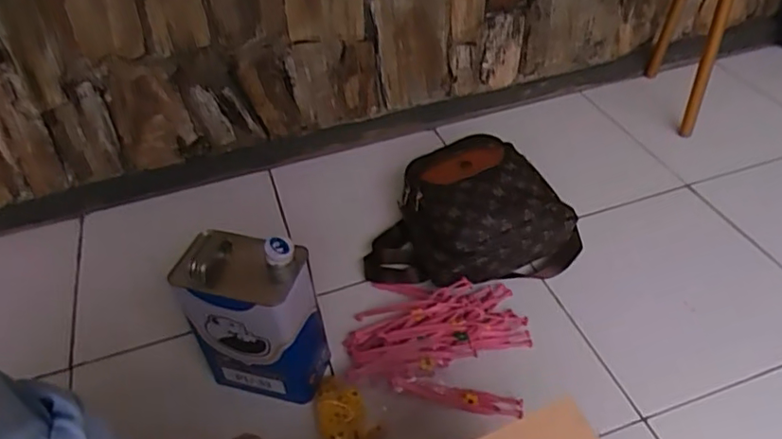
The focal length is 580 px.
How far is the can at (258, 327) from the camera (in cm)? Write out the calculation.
Edges: (249, 235), (249, 392)
Actual span ≈ 22.3 cm
Apparent span = 392 − 235 = 157 px
Distance = focal length × actual span ÷ apparent span = 580 × 22.3 ÷ 157 = 82.4 cm
